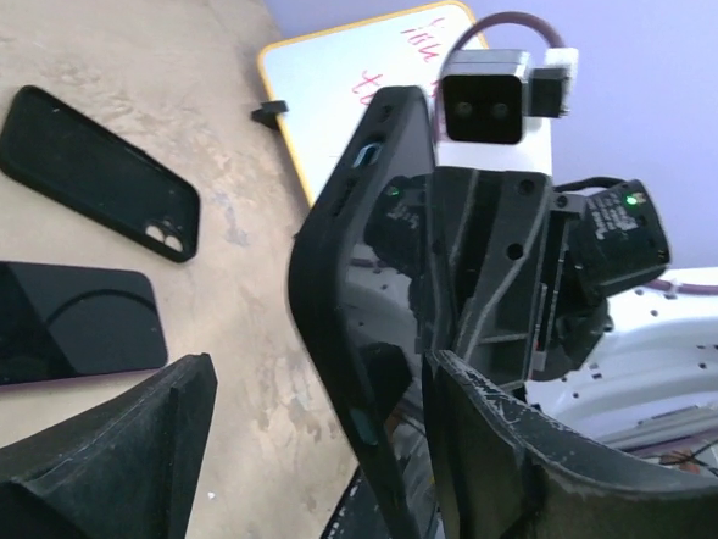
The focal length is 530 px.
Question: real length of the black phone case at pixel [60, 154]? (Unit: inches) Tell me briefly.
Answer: Roughly 6.0 inches.

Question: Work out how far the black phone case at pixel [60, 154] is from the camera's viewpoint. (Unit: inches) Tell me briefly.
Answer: 13.7 inches or so.

